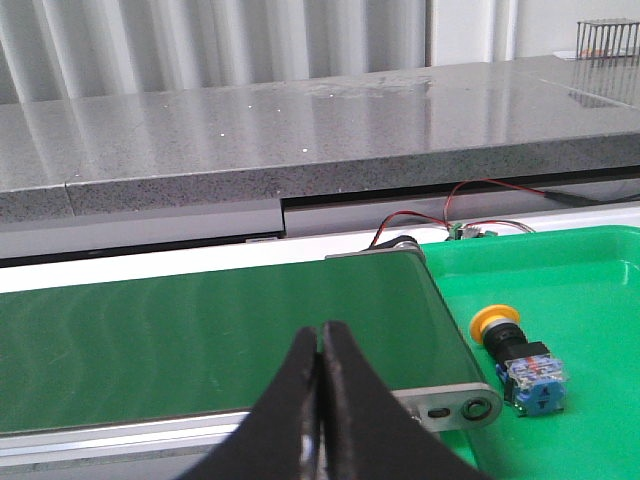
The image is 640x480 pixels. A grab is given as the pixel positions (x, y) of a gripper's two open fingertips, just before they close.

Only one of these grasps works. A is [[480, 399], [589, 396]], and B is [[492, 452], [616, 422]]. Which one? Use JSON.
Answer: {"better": "A", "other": "misses"}

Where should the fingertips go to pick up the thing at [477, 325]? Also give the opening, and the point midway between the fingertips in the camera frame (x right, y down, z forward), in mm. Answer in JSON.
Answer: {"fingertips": [[460, 365], [551, 343]], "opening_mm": 71, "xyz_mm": [130, 88, 350]}

